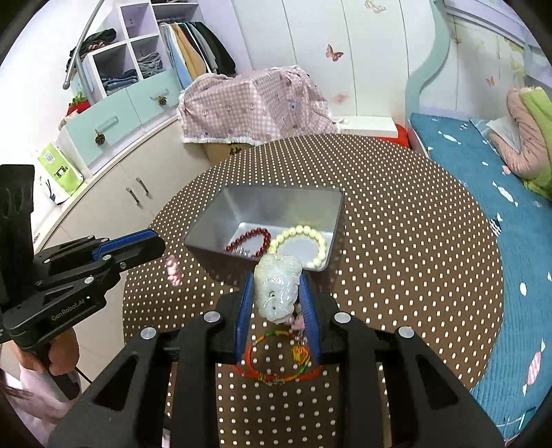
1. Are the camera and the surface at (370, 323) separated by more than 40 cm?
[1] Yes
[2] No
[2]
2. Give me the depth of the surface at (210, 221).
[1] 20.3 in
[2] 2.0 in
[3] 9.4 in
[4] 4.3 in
[3]
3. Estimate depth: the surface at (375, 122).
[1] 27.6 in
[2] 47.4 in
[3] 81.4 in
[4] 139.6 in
[2]
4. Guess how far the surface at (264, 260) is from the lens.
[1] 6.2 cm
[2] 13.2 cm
[2]
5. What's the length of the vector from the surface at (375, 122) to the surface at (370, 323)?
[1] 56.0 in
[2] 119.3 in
[1]
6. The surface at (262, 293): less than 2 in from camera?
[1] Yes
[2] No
[2]
